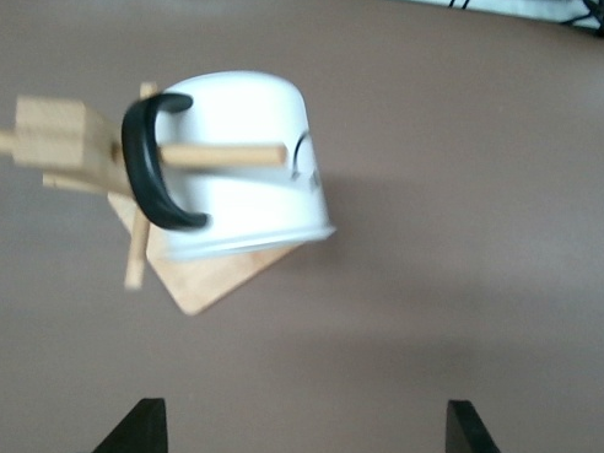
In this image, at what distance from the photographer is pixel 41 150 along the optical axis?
0.191m

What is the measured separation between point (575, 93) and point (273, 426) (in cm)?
51.2

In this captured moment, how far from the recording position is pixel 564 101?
0.537m

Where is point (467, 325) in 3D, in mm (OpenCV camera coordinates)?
(186, 112, 520)

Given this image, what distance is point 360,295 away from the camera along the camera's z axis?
0.521m

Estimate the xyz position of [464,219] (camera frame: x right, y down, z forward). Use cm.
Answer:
(18.4, -0.8, 52.7)

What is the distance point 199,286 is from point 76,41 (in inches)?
11.69

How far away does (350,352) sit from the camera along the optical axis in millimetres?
517

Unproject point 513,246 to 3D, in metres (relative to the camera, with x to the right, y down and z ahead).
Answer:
(0.242, 0.022, 0.526)

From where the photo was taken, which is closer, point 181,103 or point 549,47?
point 181,103

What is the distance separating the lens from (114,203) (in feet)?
1.712

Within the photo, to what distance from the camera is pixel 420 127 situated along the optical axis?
53.4cm

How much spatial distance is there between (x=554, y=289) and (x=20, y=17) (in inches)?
25.97

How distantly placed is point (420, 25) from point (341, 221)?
242mm

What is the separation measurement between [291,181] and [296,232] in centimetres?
2.6

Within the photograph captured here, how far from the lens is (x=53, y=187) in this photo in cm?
52.7

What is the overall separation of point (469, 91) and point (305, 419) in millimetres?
412

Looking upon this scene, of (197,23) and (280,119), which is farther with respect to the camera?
(197,23)

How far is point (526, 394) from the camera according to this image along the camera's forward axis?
1.689ft

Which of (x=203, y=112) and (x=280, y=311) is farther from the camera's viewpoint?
(x=280, y=311)

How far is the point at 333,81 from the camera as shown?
536mm
